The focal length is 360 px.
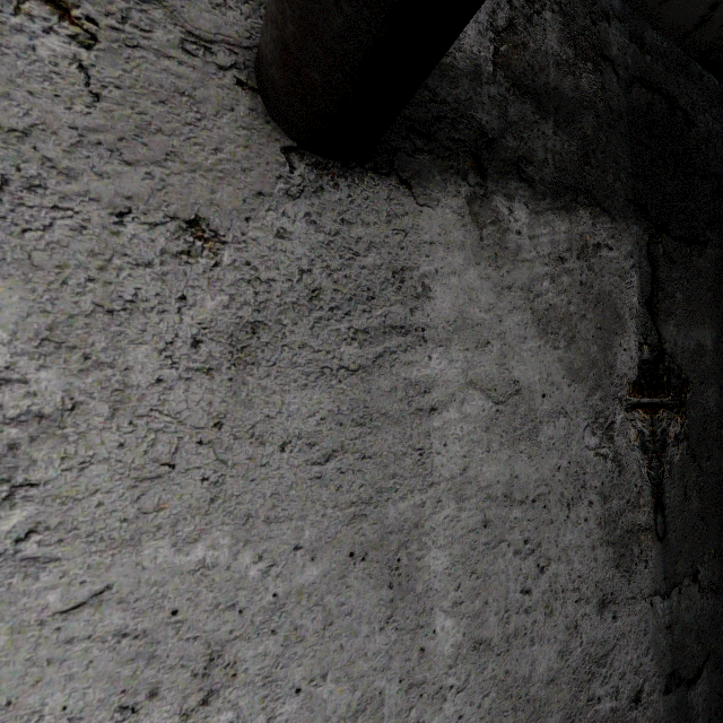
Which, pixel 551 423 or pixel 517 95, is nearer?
pixel 551 423

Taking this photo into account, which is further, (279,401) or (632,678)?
(632,678)

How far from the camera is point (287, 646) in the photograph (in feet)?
4.17

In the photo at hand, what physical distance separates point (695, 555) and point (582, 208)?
97.4 inches

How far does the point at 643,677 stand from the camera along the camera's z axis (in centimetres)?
211

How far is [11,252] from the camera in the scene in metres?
1.04

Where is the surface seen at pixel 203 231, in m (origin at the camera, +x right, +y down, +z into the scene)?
(-0.56, -0.46, 1.28)

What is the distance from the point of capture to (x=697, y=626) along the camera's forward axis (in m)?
2.41

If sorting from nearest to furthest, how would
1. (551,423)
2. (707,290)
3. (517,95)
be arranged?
(551,423) → (517,95) → (707,290)

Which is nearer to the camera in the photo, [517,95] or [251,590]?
[251,590]

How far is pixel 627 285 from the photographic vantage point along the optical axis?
243cm

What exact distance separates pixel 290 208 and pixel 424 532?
146cm

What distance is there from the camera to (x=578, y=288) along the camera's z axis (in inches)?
86.4

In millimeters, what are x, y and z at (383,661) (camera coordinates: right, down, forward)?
(87, 1178, 1420)

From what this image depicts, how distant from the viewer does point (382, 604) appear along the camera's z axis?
1.44m

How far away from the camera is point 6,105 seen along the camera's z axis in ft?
3.51

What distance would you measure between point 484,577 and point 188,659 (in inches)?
48.7

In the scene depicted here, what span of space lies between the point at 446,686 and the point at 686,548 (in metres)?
2.05

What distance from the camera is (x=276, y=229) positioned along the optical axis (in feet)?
4.58

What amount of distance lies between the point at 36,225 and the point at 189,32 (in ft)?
2.96

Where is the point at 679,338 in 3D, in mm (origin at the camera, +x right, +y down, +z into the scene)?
(2347, -171, 2668)

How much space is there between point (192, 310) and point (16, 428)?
1.89ft

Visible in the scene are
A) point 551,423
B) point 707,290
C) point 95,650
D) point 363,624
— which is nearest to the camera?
point 95,650
